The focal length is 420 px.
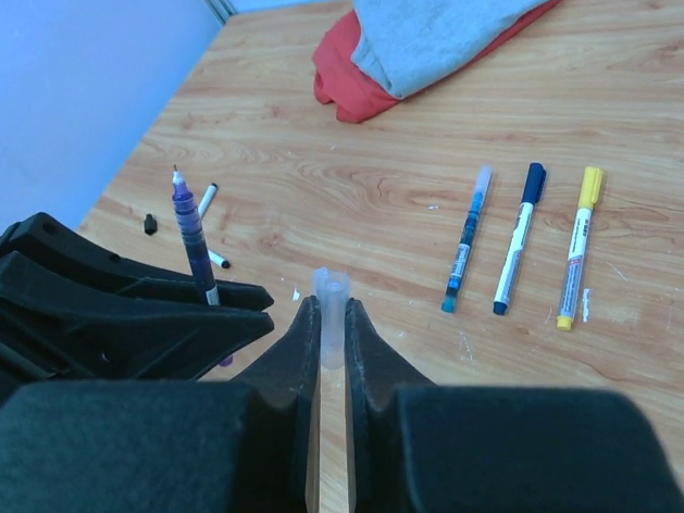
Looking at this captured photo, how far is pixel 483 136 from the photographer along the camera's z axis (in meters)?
0.420

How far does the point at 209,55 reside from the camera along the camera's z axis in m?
0.783

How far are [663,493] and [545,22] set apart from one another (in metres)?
0.545

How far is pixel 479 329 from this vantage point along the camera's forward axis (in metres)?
0.331

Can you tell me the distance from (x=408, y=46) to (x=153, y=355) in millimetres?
427

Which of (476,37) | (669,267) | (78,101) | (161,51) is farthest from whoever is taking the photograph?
(161,51)

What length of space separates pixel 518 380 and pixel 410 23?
0.407 metres

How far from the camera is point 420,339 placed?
0.348 meters

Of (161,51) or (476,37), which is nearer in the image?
(476,37)

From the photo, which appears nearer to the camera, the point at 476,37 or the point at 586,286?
the point at 586,286

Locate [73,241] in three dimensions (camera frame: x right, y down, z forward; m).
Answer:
(-0.130, -0.007, 0.202)

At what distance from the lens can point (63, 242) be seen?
0.197 meters

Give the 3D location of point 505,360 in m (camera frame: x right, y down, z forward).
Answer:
(0.120, 0.077, 0.312)

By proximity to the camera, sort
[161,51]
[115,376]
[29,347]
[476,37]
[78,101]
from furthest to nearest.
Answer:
[161,51] → [78,101] → [476,37] → [115,376] → [29,347]

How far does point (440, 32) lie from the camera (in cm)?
46.9

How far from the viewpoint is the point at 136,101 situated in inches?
30.35

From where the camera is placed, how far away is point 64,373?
7.28 inches

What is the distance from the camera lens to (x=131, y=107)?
0.765 metres

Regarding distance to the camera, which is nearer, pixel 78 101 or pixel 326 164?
pixel 326 164

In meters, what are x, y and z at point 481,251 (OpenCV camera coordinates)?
(0.119, -0.004, 0.362)

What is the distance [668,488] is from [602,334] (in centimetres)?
30.9

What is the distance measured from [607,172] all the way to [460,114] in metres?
0.158

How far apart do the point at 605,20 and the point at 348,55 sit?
0.918ft
